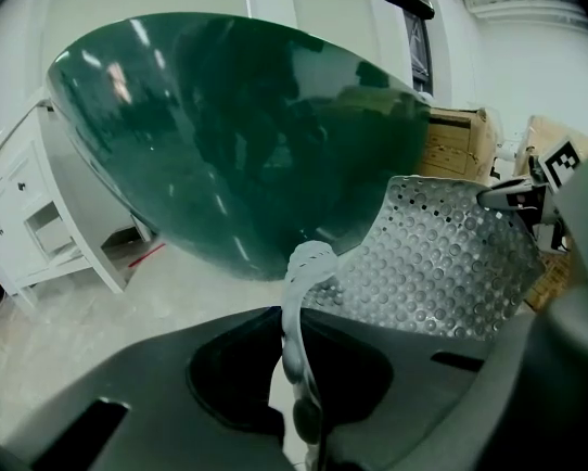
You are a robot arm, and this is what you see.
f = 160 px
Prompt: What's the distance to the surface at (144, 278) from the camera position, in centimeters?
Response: about 50.3 cm

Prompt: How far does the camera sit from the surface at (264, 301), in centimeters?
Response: about 42.2 cm

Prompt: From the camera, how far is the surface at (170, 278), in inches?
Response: about 19.8 in

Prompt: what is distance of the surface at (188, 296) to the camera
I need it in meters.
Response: about 0.437 m

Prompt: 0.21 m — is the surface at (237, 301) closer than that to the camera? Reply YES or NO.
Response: NO

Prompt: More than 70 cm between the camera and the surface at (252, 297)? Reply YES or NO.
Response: NO

